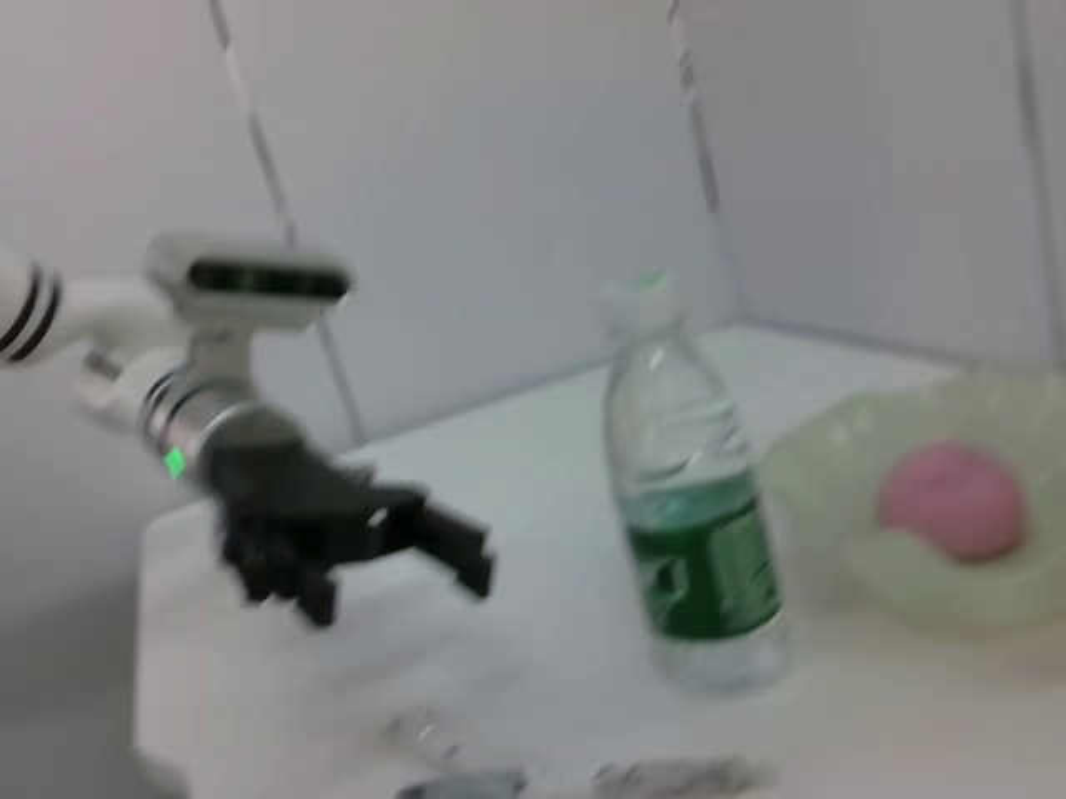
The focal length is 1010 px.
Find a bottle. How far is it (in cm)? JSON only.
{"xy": [692, 518], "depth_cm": 39.8}
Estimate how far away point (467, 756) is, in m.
0.431
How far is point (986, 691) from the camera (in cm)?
39.1
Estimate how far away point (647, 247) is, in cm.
100.8
